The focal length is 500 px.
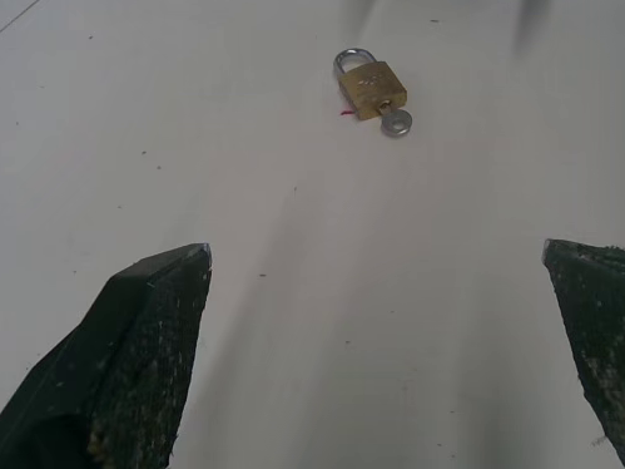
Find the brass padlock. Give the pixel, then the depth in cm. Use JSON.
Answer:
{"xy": [370, 87], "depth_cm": 20.5}

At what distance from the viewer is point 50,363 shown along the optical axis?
66 mm

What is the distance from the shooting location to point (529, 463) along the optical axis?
0.427 ft

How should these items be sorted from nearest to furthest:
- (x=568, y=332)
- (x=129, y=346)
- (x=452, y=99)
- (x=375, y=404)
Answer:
(x=129, y=346) → (x=568, y=332) → (x=375, y=404) → (x=452, y=99)

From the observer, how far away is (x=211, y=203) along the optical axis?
0.19 m

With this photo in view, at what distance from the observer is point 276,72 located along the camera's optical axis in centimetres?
22.7

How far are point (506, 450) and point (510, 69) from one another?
0.16 metres

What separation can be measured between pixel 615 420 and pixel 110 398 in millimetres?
76

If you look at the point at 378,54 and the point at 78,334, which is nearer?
the point at 78,334

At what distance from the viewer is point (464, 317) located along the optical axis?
6.17 inches

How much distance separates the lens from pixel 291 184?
7.63 inches

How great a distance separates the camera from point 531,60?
210 mm

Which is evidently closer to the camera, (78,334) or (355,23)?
(78,334)

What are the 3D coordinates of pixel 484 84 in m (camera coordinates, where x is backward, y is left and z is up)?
(-0.207, -0.074, 0.065)

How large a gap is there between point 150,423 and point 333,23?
0.21m

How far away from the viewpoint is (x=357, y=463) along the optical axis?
0.14 metres

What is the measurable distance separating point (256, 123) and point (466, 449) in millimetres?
147

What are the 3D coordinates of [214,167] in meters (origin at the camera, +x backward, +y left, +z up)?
(-0.203, 0.040, 0.027)
